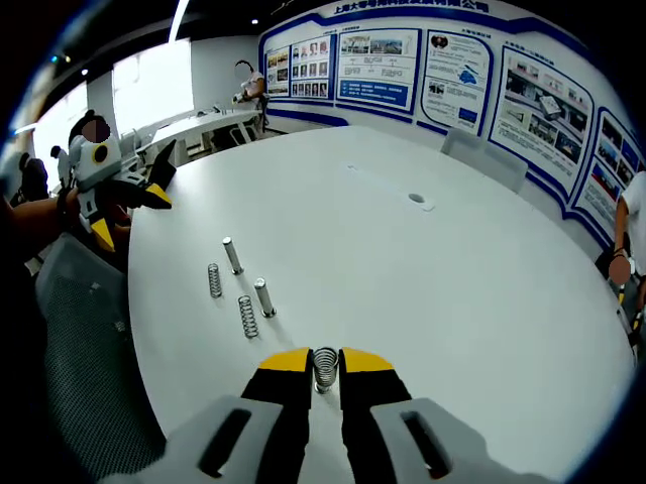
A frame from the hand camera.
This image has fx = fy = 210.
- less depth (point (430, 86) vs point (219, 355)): point (219, 355)
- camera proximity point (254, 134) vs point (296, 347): point (296, 347)
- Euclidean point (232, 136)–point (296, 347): 8 feet
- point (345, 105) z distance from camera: 8 feet
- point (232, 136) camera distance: 7 feet
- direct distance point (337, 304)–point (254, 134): 8 feet
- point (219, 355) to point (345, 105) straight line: 10 feet
